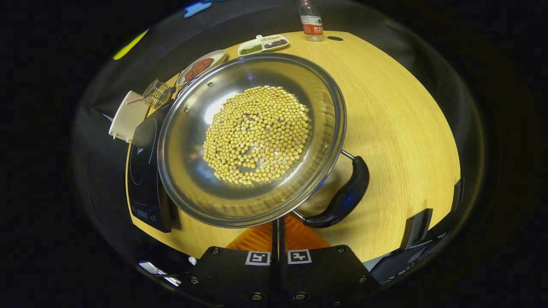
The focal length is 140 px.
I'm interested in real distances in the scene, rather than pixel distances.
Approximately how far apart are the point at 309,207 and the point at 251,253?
0.373 feet

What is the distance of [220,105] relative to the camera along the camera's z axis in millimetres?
217

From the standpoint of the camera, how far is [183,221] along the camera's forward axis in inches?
8.18

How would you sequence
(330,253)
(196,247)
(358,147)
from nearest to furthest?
(330,253) < (358,147) < (196,247)

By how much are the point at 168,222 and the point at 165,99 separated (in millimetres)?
428

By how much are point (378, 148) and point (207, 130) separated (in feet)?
0.900

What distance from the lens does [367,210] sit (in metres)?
0.139

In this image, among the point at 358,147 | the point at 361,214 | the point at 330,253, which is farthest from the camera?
the point at 358,147

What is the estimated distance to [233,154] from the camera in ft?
0.610

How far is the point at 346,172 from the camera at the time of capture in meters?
0.161

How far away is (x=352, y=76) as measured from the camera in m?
0.196

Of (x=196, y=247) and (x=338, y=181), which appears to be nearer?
(x=338, y=181)

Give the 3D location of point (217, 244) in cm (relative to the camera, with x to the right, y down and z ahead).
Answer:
(-10.1, 17.4, 18.0)

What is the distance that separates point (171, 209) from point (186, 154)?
157 millimetres

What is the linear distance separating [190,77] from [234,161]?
0.388 meters

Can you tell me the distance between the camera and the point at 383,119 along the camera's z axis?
164 mm

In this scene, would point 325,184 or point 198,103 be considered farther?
point 198,103

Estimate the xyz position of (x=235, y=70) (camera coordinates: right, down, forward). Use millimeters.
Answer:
(-70, -176, 190)

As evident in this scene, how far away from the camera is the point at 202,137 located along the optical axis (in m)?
0.211

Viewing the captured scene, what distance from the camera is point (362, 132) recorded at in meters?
0.168

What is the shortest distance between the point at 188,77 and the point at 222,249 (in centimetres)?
50.7

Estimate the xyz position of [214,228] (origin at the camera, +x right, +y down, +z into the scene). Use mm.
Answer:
(-103, 138, 188)

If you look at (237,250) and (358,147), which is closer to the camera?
(237,250)
